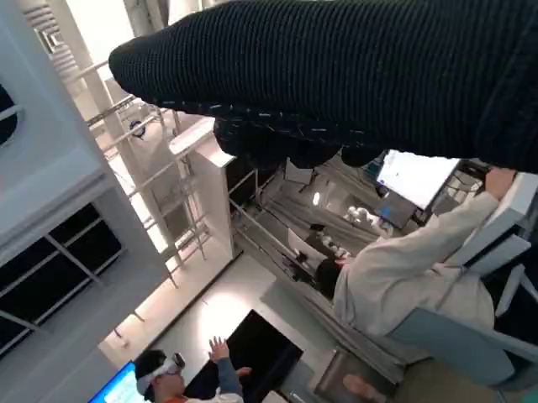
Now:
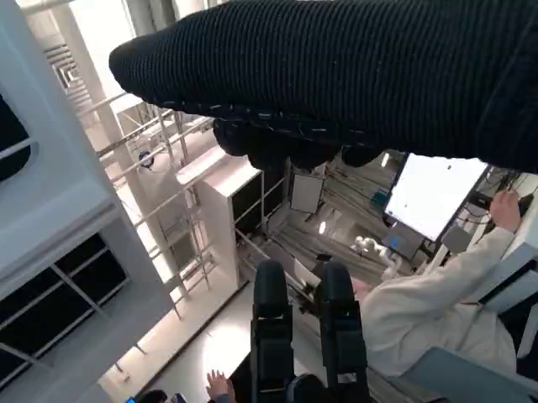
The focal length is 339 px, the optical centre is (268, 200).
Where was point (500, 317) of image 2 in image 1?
[482, 280]
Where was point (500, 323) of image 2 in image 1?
[482, 285]
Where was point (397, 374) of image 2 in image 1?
[382, 333]
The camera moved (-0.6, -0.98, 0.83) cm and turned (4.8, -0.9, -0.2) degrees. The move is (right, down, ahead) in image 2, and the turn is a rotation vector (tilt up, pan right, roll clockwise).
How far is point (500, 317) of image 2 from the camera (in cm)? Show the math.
Match in image 1: (482, 280)
Lens distortion: small
Corrected for the turn = (482, 280) rotated by (-4.8, 0.9, 0.2) degrees = (494, 312)
Disparity in x = 494 - 500 = -6 px, too small to triangulate
Estimated depth ≈ 100.0 cm
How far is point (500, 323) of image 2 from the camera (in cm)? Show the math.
Match in image 1: (482, 285)
Lens distortion: small
Corrected for the turn = (482, 285) rotated by (-4.8, 0.9, 0.2) degrees = (495, 318)
Disparity in x = 495 - 500 = -5 px, too small to triangulate
Estimated depth ≈ 99.9 cm
